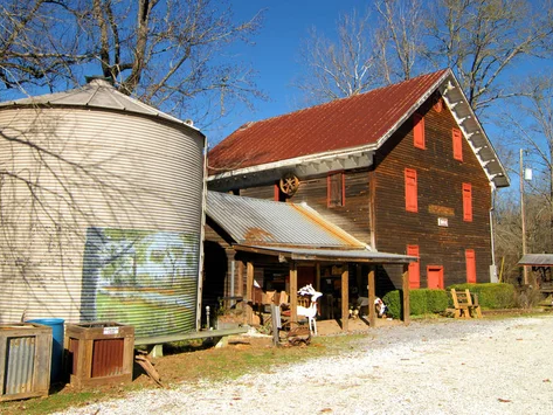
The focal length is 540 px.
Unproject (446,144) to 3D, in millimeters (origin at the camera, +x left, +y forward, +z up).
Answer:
(-7295, 23453, 2721)

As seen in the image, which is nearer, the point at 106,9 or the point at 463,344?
the point at 463,344

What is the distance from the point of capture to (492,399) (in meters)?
7.41

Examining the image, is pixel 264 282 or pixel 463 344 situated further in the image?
pixel 264 282

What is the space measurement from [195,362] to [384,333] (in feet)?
21.1

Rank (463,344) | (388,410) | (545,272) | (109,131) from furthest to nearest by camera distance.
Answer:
(545,272), (463,344), (109,131), (388,410)

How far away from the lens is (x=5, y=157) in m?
10.4

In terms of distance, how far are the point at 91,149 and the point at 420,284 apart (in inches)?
572

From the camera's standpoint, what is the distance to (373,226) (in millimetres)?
19145

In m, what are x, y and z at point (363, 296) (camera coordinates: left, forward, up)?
(-3.04, 19.05, -3.13)

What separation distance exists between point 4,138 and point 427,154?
16576 millimetres

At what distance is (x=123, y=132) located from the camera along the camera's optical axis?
10841mm

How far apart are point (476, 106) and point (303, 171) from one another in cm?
1994

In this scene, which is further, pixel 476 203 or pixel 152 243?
pixel 476 203

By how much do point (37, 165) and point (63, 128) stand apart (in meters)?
0.90

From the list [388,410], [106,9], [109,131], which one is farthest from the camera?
[106,9]

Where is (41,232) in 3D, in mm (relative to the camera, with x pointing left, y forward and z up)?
(4446, 10001, -465)

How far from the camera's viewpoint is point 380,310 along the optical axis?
714 inches

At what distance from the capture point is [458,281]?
2328 cm

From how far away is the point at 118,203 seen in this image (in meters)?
10.6

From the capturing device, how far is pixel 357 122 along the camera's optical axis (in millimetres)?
21262

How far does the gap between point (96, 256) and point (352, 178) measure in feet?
38.2

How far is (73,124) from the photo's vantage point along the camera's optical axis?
10532mm
